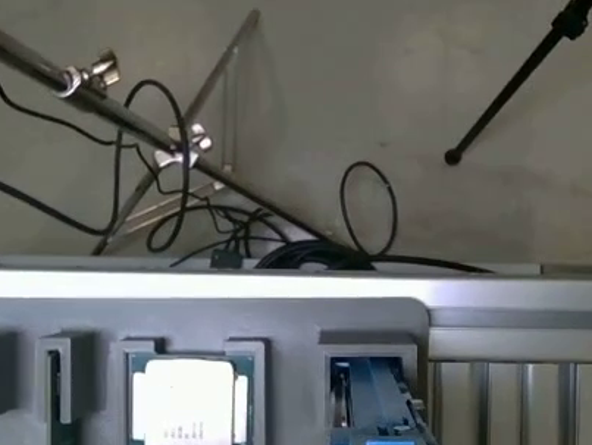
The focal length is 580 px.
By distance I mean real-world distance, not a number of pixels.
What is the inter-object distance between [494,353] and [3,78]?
3.901 feet

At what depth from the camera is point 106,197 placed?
44.78 inches

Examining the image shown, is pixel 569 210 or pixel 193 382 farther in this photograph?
pixel 569 210

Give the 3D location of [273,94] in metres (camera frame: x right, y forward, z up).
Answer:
(-0.040, 1.122, 0.243)

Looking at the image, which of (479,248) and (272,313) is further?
(479,248)

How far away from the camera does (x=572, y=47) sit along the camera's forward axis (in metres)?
1.086

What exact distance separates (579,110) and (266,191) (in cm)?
61.5

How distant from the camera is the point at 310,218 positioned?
1.096 meters

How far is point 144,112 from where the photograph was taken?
1.137 meters

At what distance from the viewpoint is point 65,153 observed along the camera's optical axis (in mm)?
1153

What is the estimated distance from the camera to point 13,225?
3.786 feet

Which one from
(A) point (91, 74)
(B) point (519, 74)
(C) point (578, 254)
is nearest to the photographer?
(A) point (91, 74)

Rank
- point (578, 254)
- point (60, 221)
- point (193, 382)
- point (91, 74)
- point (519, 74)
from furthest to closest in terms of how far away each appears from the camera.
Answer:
point (60, 221), point (578, 254), point (519, 74), point (91, 74), point (193, 382)

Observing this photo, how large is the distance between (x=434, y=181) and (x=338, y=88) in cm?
25.3

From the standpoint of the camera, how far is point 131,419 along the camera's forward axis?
253mm

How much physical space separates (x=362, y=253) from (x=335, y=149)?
207 mm

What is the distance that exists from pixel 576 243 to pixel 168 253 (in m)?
0.760

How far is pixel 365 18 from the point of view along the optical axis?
1122 millimetres

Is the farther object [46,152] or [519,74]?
[46,152]

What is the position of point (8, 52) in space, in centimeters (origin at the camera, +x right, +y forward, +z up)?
(-18.0, 37.9, 10.7)

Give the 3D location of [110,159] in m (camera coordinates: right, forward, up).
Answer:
(-0.354, 1.144, 0.120)

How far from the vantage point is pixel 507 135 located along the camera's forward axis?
42.56 inches

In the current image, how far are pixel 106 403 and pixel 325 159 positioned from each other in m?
0.879
